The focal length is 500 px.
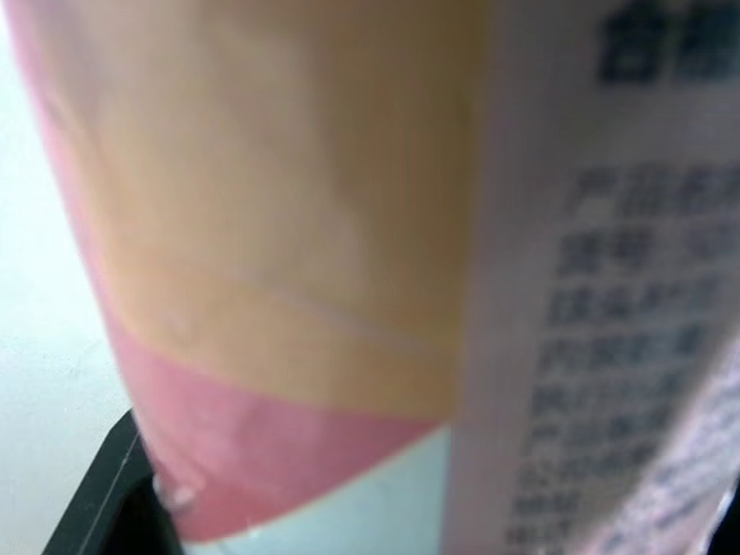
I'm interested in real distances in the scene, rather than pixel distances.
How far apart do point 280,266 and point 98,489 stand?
0.136 ft

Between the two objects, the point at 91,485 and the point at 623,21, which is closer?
the point at 623,21

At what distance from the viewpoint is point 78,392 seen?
4.60 inches

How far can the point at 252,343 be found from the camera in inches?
2.07

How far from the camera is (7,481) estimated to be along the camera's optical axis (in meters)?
0.110

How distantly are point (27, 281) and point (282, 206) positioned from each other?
11.0cm

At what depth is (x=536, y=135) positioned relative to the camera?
0.142ft

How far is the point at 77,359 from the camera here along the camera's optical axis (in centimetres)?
11.9

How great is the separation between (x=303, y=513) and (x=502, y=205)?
4.0 centimetres

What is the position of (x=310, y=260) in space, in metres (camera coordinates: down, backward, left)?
(-0.002, -0.049, 0.006)

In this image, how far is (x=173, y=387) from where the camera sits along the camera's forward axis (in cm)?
6.0

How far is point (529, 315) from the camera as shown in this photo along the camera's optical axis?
0.154 feet

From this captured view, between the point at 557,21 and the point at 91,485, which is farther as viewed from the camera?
the point at 91,485

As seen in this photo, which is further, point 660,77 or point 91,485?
point 91,485

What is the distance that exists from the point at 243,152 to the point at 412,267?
0.066 ft

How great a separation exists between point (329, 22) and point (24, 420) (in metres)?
0.118

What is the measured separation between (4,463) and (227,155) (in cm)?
10.6

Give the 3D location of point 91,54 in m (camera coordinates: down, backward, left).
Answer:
(-0.027, -0.060, 0.034)

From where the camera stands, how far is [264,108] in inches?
1.87

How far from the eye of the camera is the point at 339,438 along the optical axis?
5.3 centimetres

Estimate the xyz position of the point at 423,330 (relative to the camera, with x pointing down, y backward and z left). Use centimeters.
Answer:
(0.5, -4.8, -0.5)
